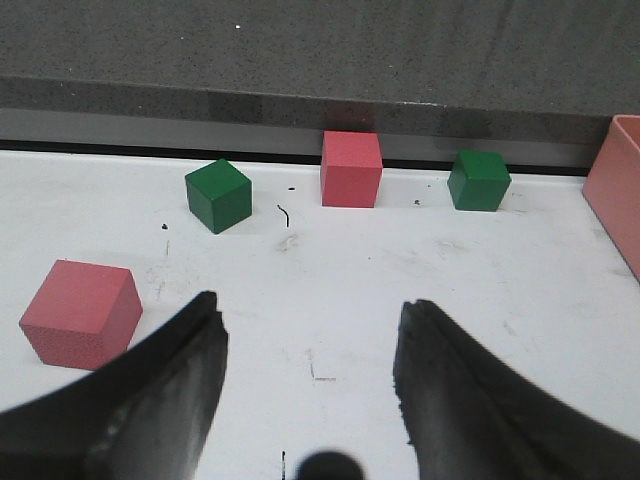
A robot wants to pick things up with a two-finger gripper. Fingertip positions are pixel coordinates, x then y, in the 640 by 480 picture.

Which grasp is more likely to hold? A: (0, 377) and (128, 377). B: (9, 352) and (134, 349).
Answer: B

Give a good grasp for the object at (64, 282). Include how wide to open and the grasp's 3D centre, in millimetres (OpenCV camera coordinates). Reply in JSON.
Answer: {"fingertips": [[20, 332], [131, 345]], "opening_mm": 85, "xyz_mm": [-187, 93, 377]}

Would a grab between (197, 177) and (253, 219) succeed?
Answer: Yes

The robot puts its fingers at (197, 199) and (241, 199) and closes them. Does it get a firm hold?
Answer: No

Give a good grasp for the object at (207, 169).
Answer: [[179, 201], [258, 196]]

